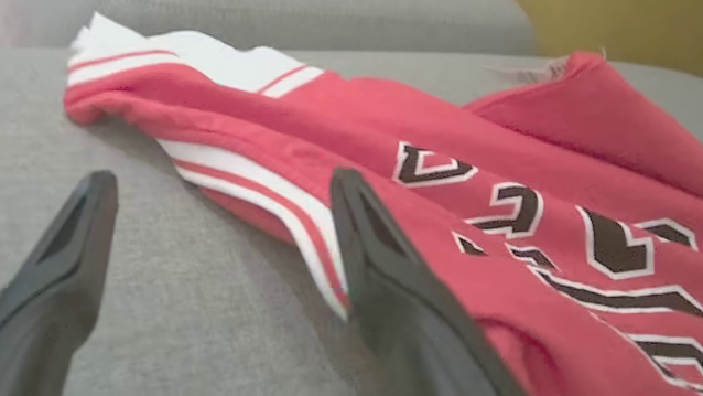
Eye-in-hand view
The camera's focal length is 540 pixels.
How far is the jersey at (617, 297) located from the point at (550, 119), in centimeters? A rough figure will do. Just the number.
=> 9
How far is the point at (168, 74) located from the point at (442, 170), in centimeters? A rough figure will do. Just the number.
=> 12
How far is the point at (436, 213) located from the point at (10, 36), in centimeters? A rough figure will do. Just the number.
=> 93
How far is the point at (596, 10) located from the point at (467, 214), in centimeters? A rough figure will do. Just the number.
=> 56
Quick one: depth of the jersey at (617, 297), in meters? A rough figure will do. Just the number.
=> 0.23
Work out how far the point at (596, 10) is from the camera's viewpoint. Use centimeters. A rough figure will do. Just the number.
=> 69
